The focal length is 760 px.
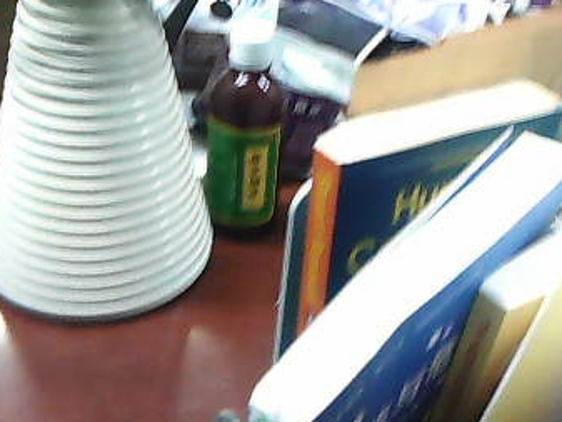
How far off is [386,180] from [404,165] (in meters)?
0.011

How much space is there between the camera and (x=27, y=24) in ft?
1.513

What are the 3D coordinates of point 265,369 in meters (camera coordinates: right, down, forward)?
(-0.010, 0.105, 0.519)

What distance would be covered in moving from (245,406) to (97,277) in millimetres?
132

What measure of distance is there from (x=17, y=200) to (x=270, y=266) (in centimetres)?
19.7

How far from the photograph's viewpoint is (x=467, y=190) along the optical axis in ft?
0.913

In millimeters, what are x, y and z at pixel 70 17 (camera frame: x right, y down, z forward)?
(-126, -116, 451)

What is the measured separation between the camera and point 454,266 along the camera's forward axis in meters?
0.244

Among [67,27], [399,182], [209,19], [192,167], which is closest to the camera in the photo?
[399,182]

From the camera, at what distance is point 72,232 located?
0.511 m

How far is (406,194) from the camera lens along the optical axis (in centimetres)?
34.1

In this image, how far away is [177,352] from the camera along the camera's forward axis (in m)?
0.525

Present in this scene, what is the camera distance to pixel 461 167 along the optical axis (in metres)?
0.355

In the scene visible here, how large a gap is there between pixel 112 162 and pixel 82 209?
0.122 feet

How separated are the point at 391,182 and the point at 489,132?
6.0cm

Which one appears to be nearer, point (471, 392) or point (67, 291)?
point (471, 392)

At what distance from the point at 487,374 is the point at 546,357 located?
49mm

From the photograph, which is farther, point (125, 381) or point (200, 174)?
point (200, 174)

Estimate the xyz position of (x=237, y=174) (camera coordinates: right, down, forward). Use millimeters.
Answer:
(-33, -28, 586)

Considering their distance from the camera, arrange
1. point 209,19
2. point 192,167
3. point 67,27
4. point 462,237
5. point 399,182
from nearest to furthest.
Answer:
1. point 462,237
2. point 399,182
3. point 67,27
4. point 192,167
5. point 209,19

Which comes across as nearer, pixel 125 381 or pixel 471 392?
pixel 471 392

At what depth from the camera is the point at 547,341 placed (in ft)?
0.744

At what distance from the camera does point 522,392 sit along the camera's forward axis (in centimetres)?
23.5
